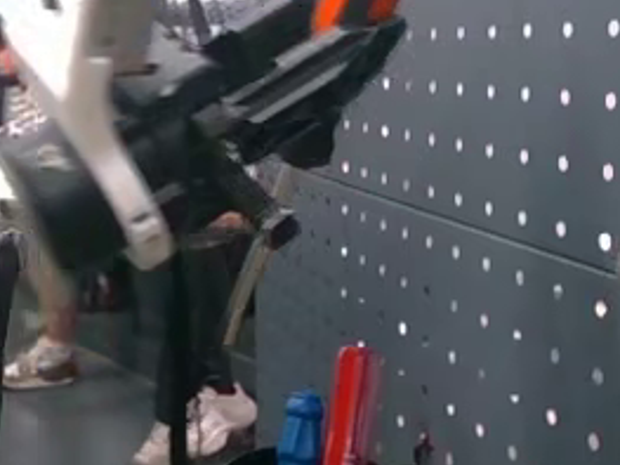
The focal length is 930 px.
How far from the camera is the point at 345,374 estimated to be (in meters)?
0.443

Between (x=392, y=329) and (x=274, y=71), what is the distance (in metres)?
0.222

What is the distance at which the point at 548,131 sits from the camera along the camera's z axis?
37.3 centimetres

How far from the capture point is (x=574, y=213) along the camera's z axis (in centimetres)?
36.3

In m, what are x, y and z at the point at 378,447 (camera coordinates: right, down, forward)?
(0.037, 0.116, 0.521)

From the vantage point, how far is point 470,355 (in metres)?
0.437

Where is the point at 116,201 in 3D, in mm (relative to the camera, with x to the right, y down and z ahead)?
(-58, -9, 277)

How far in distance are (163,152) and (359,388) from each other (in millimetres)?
190

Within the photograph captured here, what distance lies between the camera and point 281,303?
65.5 centimetres

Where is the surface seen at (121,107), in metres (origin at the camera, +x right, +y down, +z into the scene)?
(-0.057, -0.038, 0.278)

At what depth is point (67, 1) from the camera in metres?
0.253

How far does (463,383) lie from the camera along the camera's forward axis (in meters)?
0.445

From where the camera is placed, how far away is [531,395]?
397mm

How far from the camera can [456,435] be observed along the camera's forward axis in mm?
452
